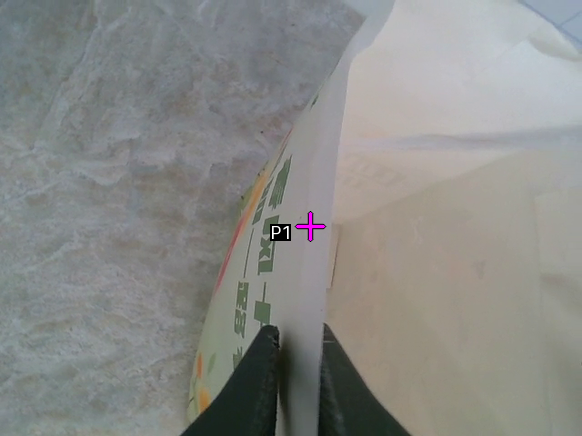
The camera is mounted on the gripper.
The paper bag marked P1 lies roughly 3.3 centimetres from the fingertips.
